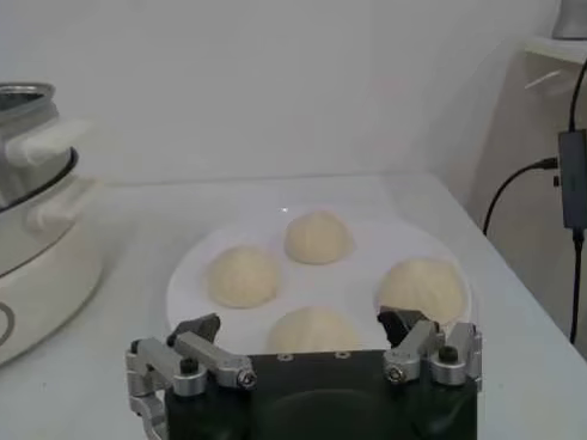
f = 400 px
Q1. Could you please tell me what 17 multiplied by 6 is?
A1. It is 102

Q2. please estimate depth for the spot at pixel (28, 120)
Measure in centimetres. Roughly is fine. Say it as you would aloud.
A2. thirty-five centimetres

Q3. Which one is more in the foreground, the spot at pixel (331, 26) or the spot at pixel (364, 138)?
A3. the spot at pixel (331, 26)

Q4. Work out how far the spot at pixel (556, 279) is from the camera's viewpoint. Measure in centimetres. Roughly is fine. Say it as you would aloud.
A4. seventy-three centimetres

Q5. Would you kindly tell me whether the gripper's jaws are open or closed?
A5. The gripper's jaws are open.

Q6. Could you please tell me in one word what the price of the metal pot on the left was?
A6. Unknown

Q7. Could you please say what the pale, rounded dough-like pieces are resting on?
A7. A white plate

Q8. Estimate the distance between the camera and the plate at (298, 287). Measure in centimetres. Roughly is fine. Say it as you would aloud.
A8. forty-four centimetres

